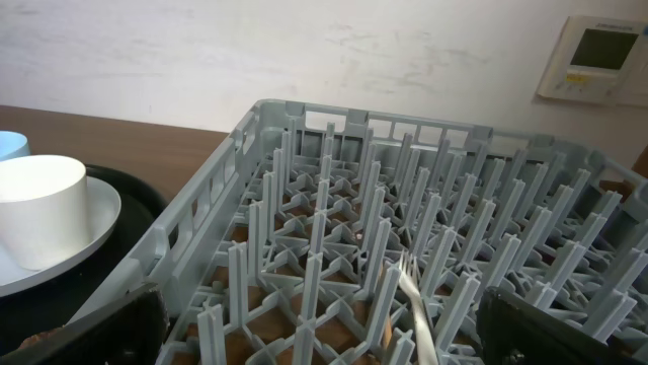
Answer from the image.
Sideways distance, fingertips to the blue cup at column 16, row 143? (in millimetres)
294 millimetres to the left.
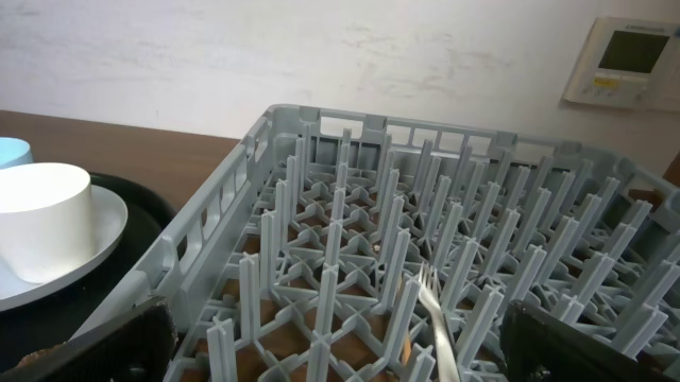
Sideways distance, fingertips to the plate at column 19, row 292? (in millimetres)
260 millimetres to the left.
